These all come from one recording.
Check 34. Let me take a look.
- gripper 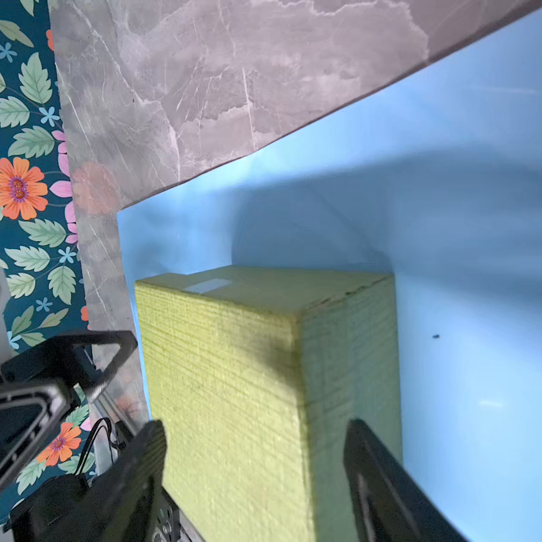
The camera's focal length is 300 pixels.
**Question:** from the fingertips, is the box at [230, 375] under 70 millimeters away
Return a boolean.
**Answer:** true

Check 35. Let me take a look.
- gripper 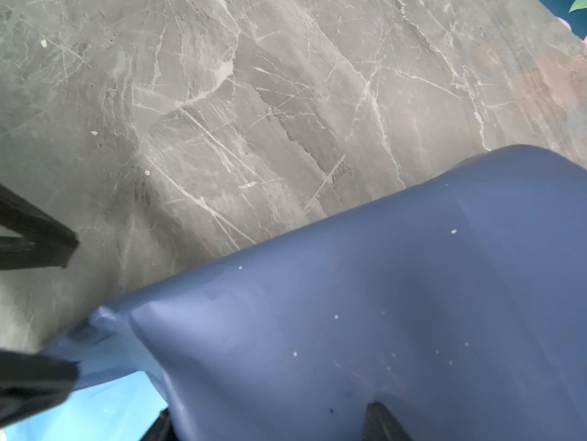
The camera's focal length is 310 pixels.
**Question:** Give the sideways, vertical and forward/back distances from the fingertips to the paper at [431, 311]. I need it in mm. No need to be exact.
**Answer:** The move is 56 millimeters right, 20 millimeters up and 23 millimeters forward.

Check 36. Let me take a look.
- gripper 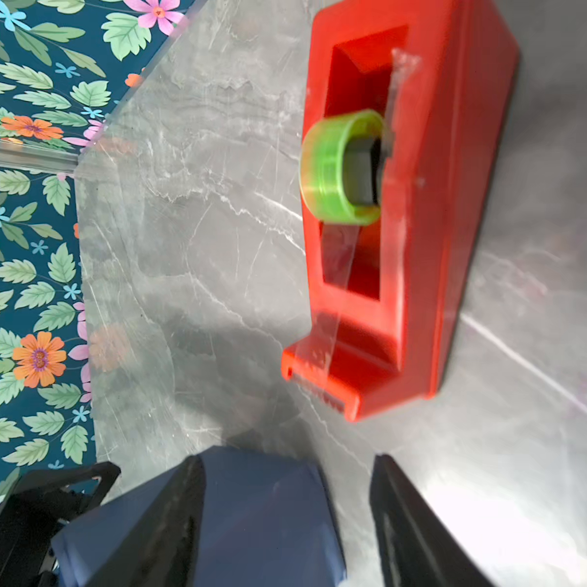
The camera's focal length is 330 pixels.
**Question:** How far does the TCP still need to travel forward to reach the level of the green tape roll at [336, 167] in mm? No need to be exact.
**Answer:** About 56 millimeters along the axis.

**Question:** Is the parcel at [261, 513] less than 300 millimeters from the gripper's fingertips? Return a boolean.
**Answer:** true

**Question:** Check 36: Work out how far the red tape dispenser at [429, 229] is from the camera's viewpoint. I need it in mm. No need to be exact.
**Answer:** Roughly 119 millimeters.

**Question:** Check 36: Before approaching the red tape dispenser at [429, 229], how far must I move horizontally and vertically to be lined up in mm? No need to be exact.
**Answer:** Needs 54 millimeters right and 51 millimeters up to point at the red tape dispenser at [429, 229].

